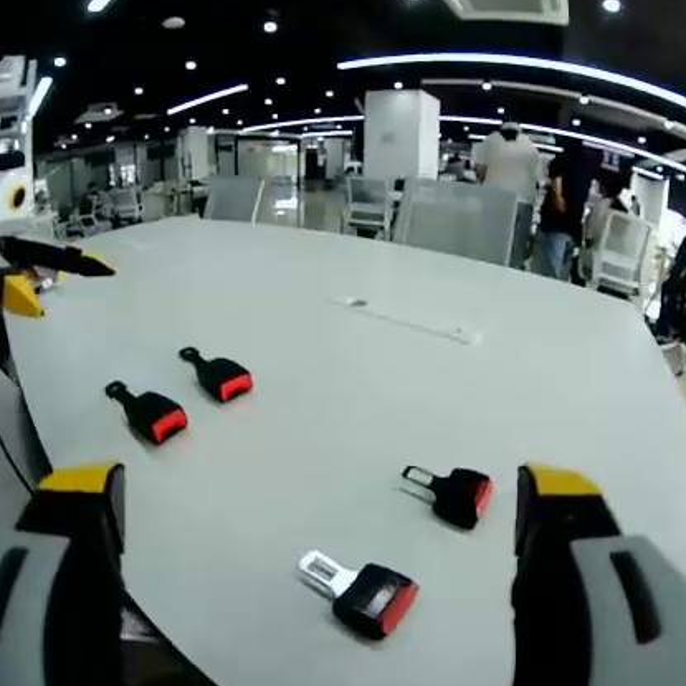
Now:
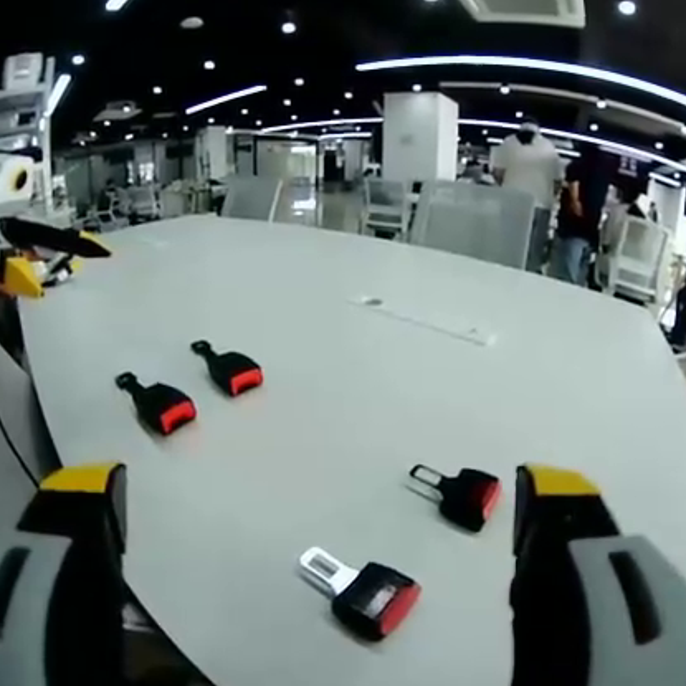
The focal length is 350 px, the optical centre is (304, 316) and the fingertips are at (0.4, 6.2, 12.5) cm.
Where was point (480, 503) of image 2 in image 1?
[473, 502]
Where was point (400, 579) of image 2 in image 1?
[399, 579]
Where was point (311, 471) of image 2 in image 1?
[303, 474]
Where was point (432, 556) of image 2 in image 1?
[426, 555]
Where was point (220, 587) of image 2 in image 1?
[217, 593]
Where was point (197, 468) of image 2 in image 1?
[190, 475]
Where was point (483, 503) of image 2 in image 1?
[476, 501]
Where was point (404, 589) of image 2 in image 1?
[402, 589]
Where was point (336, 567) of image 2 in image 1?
[335, 570]
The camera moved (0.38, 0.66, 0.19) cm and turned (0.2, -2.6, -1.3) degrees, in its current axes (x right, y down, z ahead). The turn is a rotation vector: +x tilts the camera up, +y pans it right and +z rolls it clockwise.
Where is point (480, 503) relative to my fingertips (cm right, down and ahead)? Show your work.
Match in image 1: (473, 502)
Lens distortion: too large to triangulate
Depth by eye: about 22.8 cm
Right of the camera: about 14.2 cm
Down from the camera: about 15.1 cm
From the fingertips = (right, down, depth) - fingertips = (14.2, 15.1, 22.8) - (0.4, 6.2, 12.5) = (13.8, 8.9, 10.3) cm
Between the fingers? no
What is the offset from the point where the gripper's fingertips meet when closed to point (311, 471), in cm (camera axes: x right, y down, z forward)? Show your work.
Match in image 1: (303, 474)
Lens distortion: small
Corrected for the turn = (303, 474) rotated by (-0.2, 2.6, 1.3) degrees = (315, 476)
Parallax in y = 476 - 471 = 5 px, too small to triangulate
Depth by eye: about 30.6 cm
Right of the camera: about 0.7 cm
Down from the camera: about 14.6 cm
From the fingertips = (right, down, depth) - fingertips = (0.7, 14.6, 30.6) - (0.4, 6.2, 12.5) = (0.3, 8.4, 18.1) cm
Between the fingers? no
